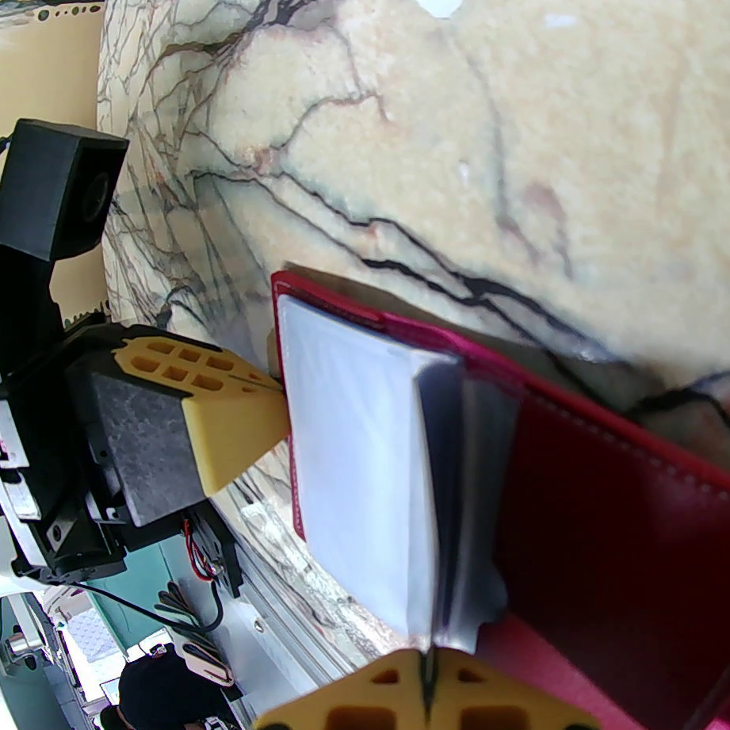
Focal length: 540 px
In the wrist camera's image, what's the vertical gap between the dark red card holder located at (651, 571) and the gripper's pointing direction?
up: 1.6 centimetres
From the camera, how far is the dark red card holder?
8.1 centimetres
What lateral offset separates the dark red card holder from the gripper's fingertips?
right: 3.6 centimetres
